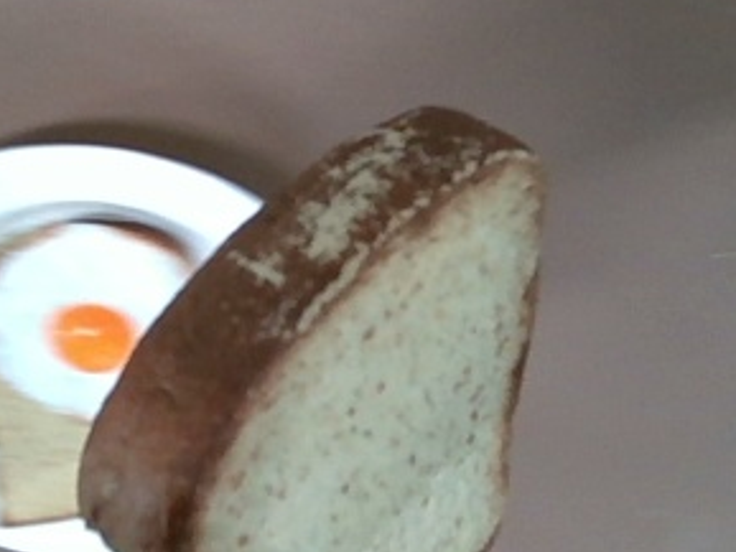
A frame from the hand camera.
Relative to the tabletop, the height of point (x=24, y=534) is 1.9cm.
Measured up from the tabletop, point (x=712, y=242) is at 0.0cm.
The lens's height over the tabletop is 34.9cm.
